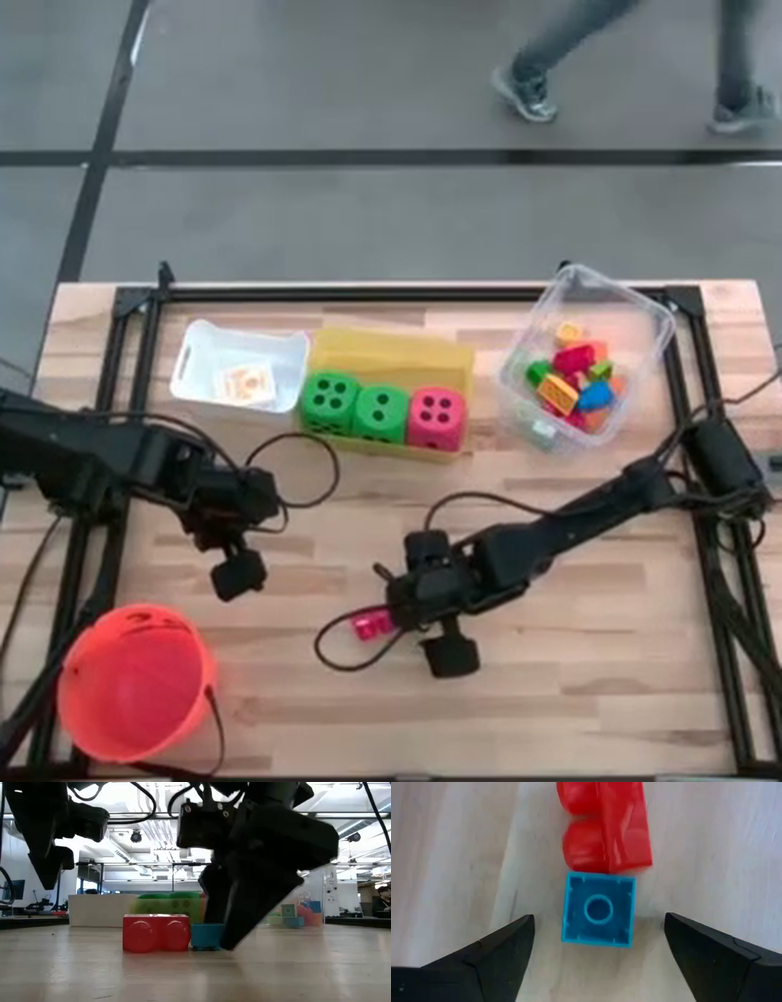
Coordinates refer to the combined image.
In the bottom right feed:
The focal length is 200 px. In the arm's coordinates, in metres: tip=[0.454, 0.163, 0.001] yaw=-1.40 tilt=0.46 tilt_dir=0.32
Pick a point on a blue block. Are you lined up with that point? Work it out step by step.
Blue block: at (598, 909)
Spot straight below the gripper: (604, 925)
Gap right in the picture ≈ -0.003 m
Gap up in the picture ≈ 0.009 m
Picture right, in the arm's axes = (cos(yaw), sin(yaw)) = (cos(-1.40), sin(-1.40)) = (0.170, -0.985)
Picture up, in the arm's axes = (-sin(yaw), cos(yaw)) = (0.985, 0.170)
Move = gap right * picture right + gap up * picture up = -0.003 * (0.170, -0.985) + 0.009 * (0.985, 0.170) = (0.008, 0.004) m
New position = tip + move = (0.454, 0.163) + (0.008, 0.004) = (0.462, 0.167) m
Length of the move = sqrt(0.008^2 + 0.004^2) = 0.009 m
Lined up (within 0.02 m)? 0.009 < 0.02, so yes
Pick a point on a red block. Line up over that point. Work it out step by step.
Red block: at (604, 824)
Spot straight below the gripper: (604, 925)
Gap right in the picture ≈ 0.000 m
Gap up in the picture ≈ 0.046 m
Picture right, in the arm's axes = (cos(yaw), sin(yaw)) = (cos(-1.40), sin(-1.40)) = (0.170, -0.985)
Picture up, in the arm's axes = (-sin(yaw), cos(yaw)) = (0.985, 0.170)
Move = gap right * picture right + gap up * picture up = 0.000 * (0.170, -0.985) + 0.046 * (0.985, 0.170) = (0.045, 0.008) m
New position = tip + move = (0.454, 0.163) + (0.045, 0.008) = (0.499, 0.171) m
Length of the move = sqrt(0.045^2 + 0.008^2) = 0.046 m
Lined up already (within 0.02 m)? 0.046 >= 0.02, so no
